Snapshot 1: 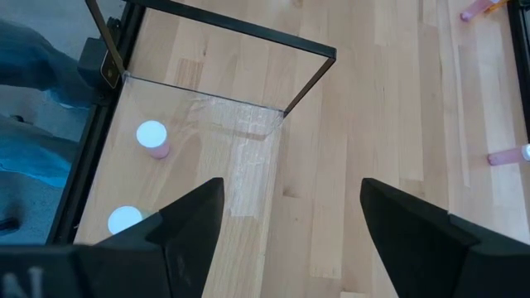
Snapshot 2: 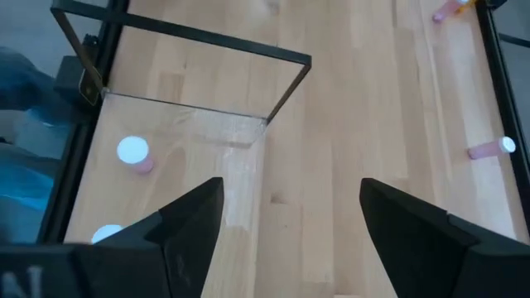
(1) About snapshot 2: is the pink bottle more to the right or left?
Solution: right
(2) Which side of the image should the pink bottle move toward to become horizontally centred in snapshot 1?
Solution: left
